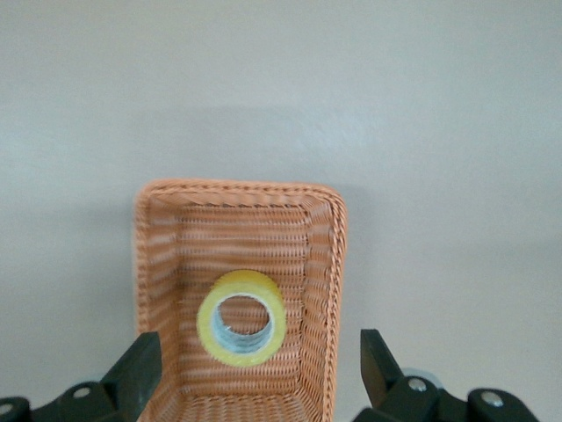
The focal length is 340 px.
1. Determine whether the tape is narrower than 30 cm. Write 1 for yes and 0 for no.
1
